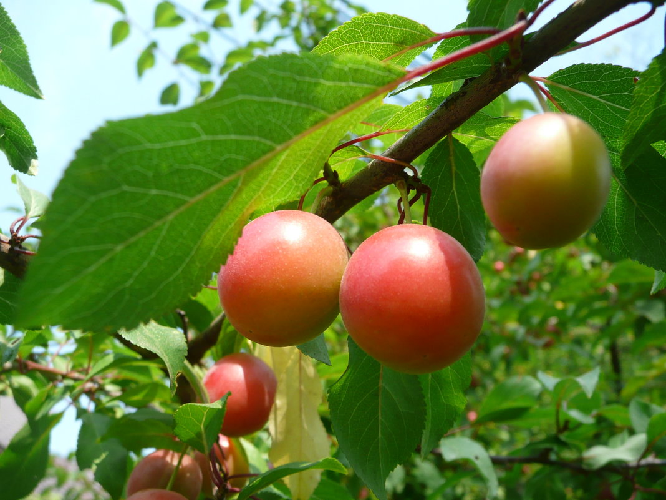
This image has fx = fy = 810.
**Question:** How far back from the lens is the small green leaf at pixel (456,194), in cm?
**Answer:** 19.1 centimetres.

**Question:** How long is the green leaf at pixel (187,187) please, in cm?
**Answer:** 7.4 centimetres.

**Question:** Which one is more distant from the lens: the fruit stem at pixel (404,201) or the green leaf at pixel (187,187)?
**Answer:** The fruit stem.

